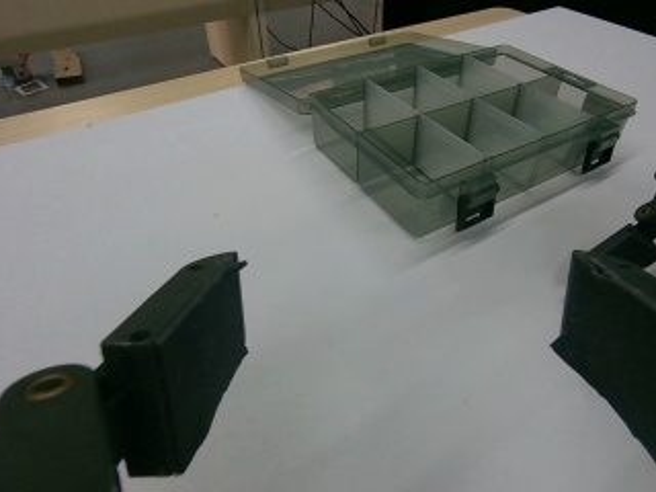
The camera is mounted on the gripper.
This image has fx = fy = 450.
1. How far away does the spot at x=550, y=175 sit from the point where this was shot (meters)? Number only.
0.29
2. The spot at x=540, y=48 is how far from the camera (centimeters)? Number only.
48
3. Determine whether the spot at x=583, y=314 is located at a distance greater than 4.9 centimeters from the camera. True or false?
True
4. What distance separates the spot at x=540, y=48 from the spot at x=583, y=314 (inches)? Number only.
19
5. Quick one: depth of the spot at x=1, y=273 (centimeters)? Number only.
25
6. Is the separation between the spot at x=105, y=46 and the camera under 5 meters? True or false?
True
